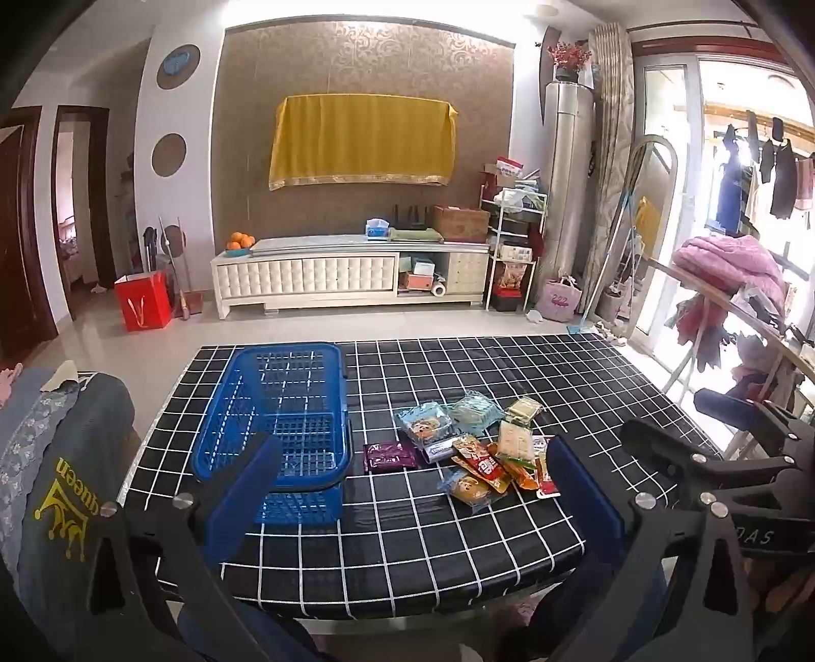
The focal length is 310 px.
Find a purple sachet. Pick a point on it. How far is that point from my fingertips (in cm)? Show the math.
Where the fingertips would meet: at (412, 422), depth ≈ 13.1 cm
Purple sachet: at (391, 456), depth ≈ 44.1 cm
Ahead = object depth - fingertip depth = 44.1 - 13.1 = 31.0 cm
Right of the fingertips ≈ -3.1 cm
Down from the fingertips ≈ 13.6 cm
Distance = √(ahead² + right² + down²) = √(31.0² + (-3.1)² + 13.6²) = 34.0 cm
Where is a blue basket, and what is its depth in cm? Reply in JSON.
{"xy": [287, 391], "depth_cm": 55.8}
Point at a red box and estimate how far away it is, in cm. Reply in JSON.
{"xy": [145, 293], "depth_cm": 139.7}
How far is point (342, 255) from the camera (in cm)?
170.9
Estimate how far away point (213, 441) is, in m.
0.30
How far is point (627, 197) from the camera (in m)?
1.63
